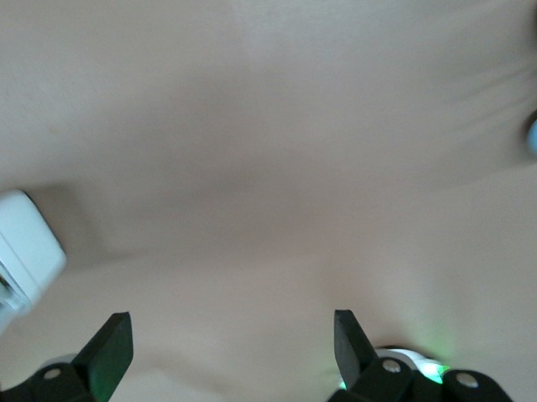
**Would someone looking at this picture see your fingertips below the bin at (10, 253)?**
Yes.

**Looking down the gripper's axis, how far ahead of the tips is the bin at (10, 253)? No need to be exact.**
The bin at (10, 253) is 12 inches ahead.

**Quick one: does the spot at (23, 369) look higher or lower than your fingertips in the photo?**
The spot at (23, 369) is lower in the photo.

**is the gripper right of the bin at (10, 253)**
Yes.

